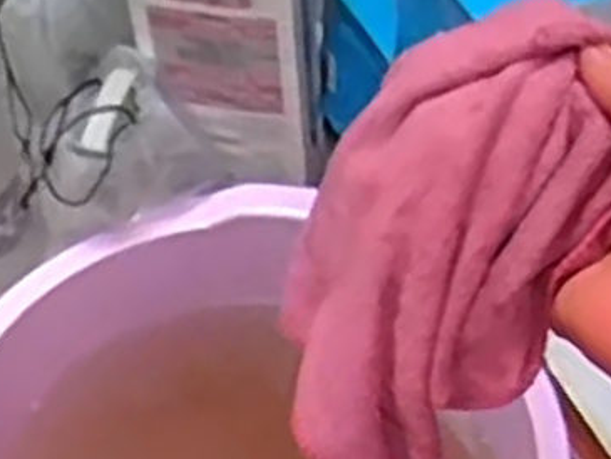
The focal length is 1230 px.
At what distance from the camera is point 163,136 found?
805 millimetres

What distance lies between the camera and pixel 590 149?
403 millimetres

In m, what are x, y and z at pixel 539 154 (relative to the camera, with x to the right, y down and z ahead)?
(0.077, -0.024, 0.403)

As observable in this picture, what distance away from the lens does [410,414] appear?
0.42 meters

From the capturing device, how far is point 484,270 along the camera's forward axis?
39.8 centimetres

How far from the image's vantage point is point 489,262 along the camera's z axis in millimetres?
398

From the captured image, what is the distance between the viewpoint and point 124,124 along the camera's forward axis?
787 mm

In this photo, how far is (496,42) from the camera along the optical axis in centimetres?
41.3

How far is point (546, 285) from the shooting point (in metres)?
0.41

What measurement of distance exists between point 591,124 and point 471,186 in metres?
0.05

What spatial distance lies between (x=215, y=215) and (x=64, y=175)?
0.10 meters

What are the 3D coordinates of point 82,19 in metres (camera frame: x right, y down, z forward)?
(-0.157, -0.147, 0.907)

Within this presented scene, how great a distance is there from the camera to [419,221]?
0.40 metres

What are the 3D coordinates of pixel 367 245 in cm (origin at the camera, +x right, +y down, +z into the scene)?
(2.1, 0.6, 41.0)
